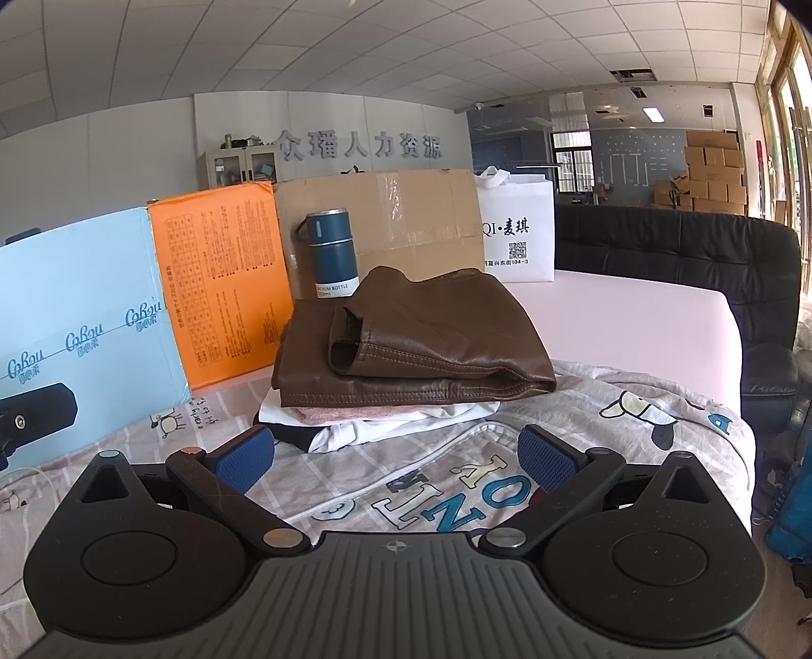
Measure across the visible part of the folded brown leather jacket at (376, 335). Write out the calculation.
Physical size ≈ 24.3 cm
Edges: (281, 339), (536, 331)
Apparent size = √((536 - 281)² + (339 - 331)²) = 255 px
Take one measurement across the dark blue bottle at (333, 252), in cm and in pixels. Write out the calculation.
Physical size ≈ 6.3 cm
Edges: (312, 257), (354, 249)
Apparent size = √((354 - 312)² + (257 - 249)²) = 43 px
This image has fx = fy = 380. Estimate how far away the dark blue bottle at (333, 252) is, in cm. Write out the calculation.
Distance from the camera = focal length × physical size / apparent size = 380 × 6.3 / 43 = 55.7 cm
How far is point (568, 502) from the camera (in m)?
0.07
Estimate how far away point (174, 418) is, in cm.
41.2
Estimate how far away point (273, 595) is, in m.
0.04
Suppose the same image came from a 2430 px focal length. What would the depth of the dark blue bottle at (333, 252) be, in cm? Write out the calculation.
Distance from the camera = focal length × physical size / apparent size = 2430 × 6.3 / 43 = 356.0 cm
